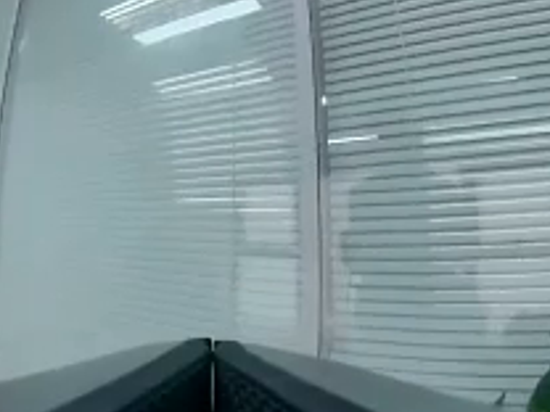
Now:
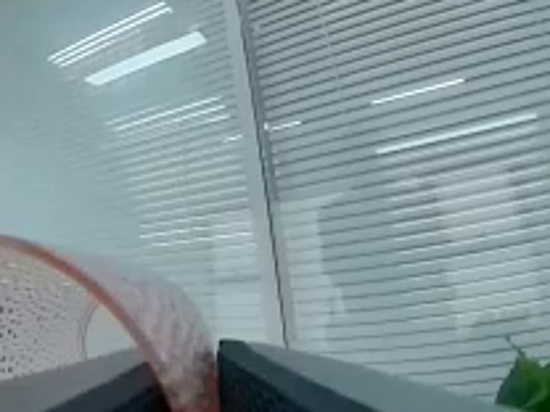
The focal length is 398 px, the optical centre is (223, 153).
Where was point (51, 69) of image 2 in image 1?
[103, 24]
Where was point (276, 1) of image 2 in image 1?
out of view
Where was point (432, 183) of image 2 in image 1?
[481, 181]
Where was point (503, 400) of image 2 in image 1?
[535, 399]
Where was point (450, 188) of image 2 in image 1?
[499, 189]
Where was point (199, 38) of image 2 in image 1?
[255, 4]
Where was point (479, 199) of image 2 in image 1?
[527, 204]
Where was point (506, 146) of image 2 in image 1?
out of view
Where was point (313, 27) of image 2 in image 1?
[375, 4]
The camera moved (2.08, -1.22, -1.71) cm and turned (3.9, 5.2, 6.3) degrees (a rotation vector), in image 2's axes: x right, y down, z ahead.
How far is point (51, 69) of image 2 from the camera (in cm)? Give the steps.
Match in image 1: (103, 24)
Lens distortion: too large to triangulate
Estimated depth ≈ 109.4 cm
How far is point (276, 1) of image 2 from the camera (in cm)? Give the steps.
Match in image 1: out of view, so can't triangulate
Estimated depth ≈ 79.5 cm
